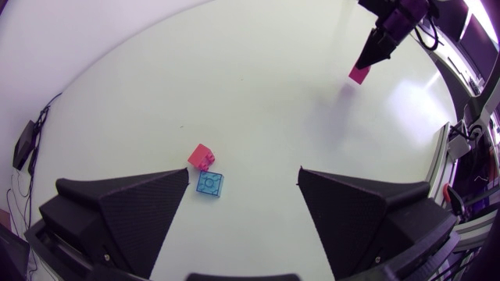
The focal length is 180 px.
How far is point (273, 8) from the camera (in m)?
0.500
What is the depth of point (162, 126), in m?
0.302
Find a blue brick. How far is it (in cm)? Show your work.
Location: (211, 180)
Edge pixels: (207, 193), (212, 172)
Size in the image = √((212 − 207)² + (193 − 172)²) = 22 px
True size ≈ 3.0 cm
Distance = focal length × true size ÷ size in the image = 180 × 3.0 ÷ 22 = 24.5 cm
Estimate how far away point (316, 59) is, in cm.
36.3
